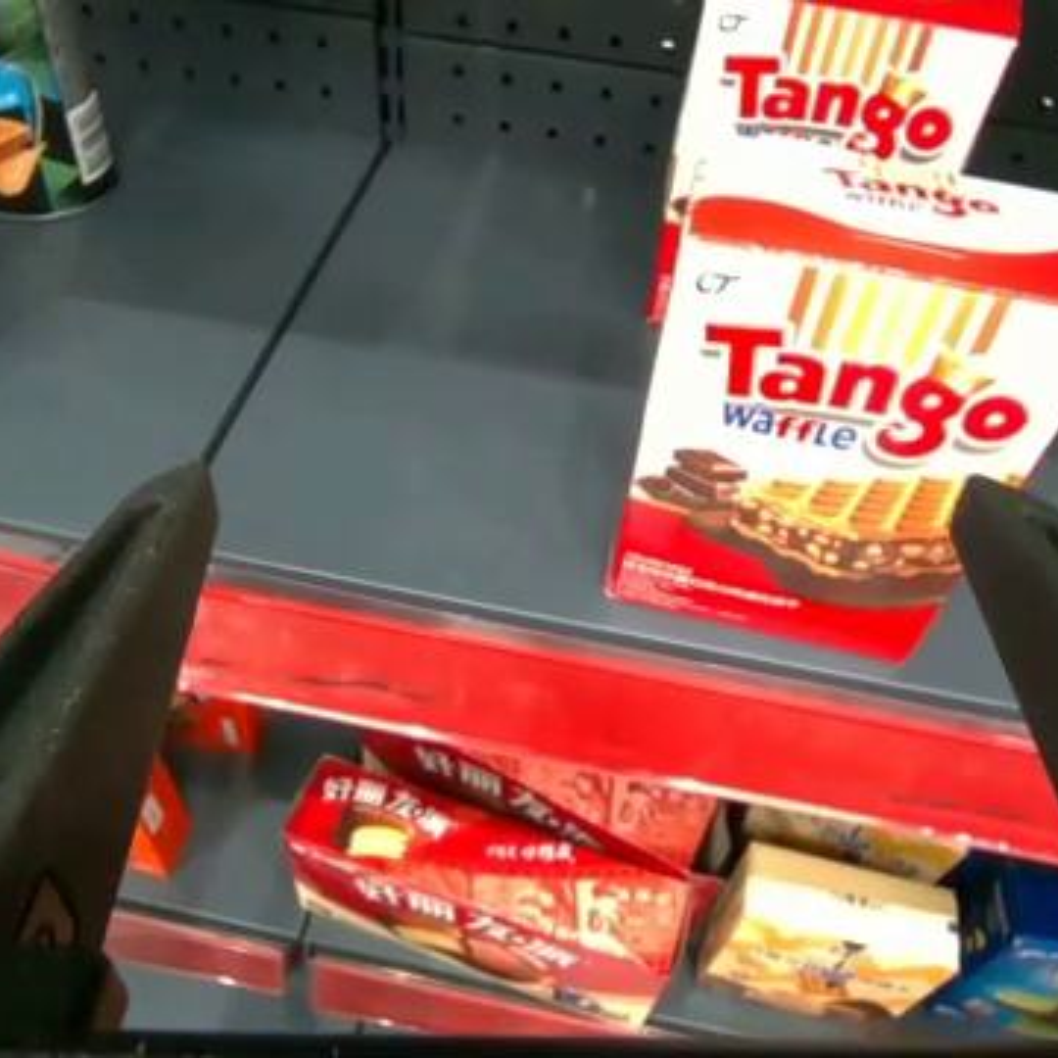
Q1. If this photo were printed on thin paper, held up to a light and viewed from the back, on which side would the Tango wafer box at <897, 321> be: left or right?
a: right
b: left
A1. b: left

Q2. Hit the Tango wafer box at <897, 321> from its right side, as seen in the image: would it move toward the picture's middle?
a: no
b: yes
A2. b: yes

